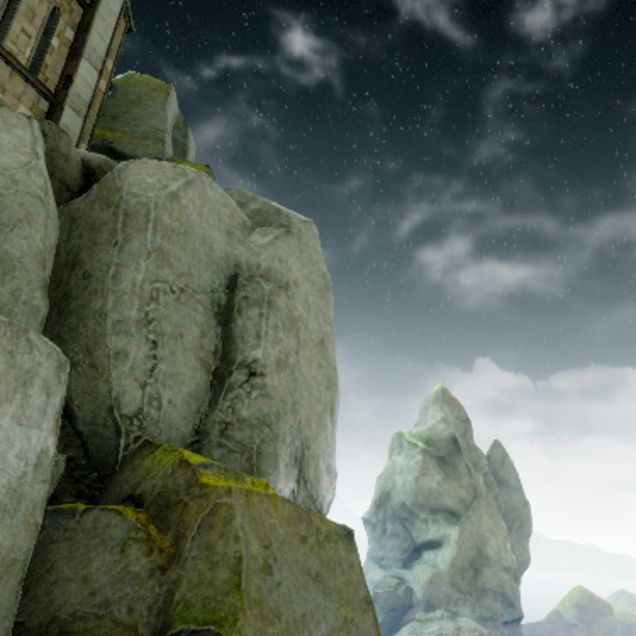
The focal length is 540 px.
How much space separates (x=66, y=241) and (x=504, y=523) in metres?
58.1

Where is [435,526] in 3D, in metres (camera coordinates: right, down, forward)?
(12.12, 21.32, 53.17)

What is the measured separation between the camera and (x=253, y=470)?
11.4 meters

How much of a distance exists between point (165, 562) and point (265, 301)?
688 cm

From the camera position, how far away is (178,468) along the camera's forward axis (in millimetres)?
8934

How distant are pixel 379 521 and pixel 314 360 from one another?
1906 inches

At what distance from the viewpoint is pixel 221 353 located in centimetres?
1261

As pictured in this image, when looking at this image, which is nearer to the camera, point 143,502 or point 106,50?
point 143,502

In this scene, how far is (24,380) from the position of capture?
637cm

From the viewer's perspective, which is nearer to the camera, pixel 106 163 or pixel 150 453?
pixel 150 453

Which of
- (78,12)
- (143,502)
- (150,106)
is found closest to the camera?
(143,502)

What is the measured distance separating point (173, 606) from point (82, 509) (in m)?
1.83

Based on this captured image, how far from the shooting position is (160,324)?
11.3 metres

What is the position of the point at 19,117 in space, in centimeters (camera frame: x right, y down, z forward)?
(-500, -342, 1053)

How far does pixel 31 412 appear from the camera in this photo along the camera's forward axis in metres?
6.49

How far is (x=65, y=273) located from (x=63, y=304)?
25.4 inches

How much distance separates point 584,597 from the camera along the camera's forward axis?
2581 inches

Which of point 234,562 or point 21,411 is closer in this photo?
point 21,411

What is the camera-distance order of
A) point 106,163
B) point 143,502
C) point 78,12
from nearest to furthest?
point 143,502 → point 106,163 → point 78,12

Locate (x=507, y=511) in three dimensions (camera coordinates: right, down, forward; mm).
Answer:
(23351, 23705, 62402)

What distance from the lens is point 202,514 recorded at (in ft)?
26.3

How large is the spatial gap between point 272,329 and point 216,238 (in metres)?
2.47

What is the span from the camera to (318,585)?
820 cm
